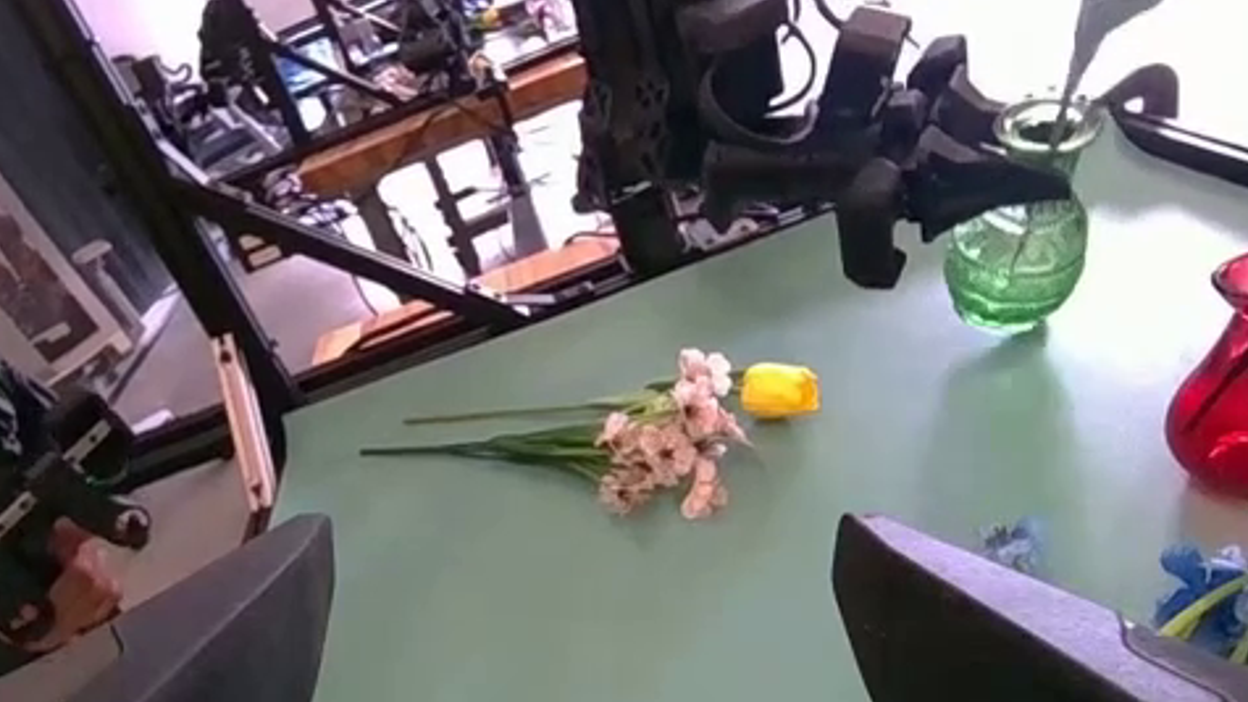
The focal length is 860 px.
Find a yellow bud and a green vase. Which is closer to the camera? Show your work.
Yellow bud: pixel (781, 385), depth ~ 52.0 cm
Green vase: pixel (1020, 245), depth ~ 47.3 cm
Compare the depths: 47.3 < 52.0
Closer to the camera: green vase
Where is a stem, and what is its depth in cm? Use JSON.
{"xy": [1230, 587], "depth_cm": 26.7}
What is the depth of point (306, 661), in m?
0.097
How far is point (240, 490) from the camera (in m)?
0.728
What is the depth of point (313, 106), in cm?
220.5
